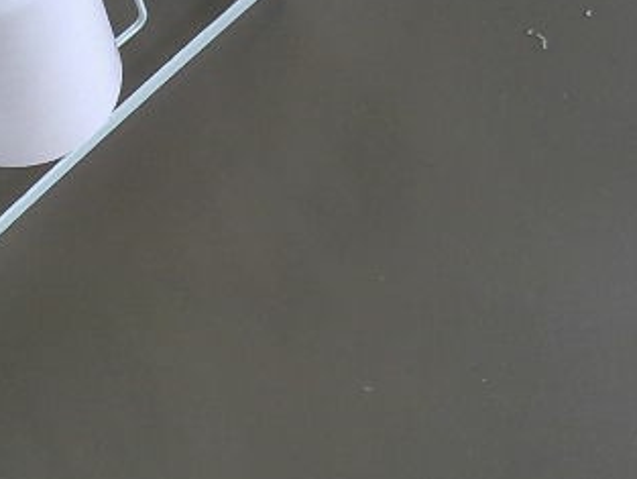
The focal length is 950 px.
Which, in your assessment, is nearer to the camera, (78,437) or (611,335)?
(78,437)

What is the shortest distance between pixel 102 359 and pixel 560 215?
212 millimetres

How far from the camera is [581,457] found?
0.416 meters

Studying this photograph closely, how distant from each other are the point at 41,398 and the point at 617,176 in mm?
273

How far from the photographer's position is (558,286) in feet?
1.400

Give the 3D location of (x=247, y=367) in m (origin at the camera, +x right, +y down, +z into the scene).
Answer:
(-0.031, 0.055, 0.408)

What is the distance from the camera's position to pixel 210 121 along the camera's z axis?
423 mm

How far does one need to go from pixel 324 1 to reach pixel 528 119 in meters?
0.107

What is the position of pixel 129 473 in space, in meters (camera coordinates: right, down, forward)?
(-0.080, 0.099, 0.395)

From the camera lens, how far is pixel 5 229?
16.00 inches

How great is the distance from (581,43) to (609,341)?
5.37 inches

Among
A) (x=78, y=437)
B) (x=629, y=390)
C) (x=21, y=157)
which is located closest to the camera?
(x=21, y=157)

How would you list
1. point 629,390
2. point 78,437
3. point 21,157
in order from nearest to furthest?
point 21,157, point 78,437, point 629,390

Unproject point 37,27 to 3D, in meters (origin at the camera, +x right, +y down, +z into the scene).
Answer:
(-0.082, -0.062, 0.273)

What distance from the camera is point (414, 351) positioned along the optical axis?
416mm

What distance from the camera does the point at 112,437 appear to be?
1.303ft

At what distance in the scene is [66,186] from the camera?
16.22 inches

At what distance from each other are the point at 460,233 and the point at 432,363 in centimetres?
5.9

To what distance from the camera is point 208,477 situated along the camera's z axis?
0.398 meters

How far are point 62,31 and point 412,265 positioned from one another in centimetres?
19.7

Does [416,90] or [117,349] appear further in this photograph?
[416,90]

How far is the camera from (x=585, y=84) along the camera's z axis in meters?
0.443
